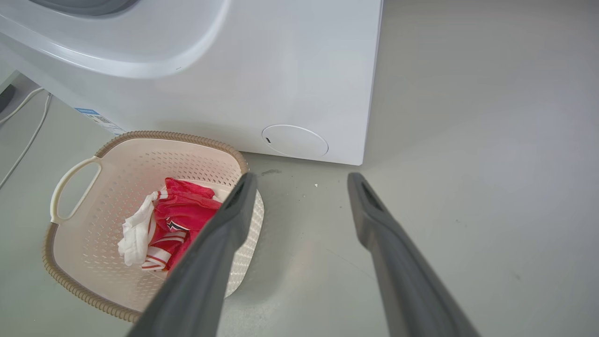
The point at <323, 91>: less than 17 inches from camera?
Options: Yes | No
Yes
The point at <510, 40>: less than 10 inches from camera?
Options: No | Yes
No
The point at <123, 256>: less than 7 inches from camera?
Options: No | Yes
No
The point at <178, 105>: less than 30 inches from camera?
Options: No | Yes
Yes
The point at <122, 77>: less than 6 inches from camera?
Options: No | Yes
No
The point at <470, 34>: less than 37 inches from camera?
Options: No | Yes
Yes
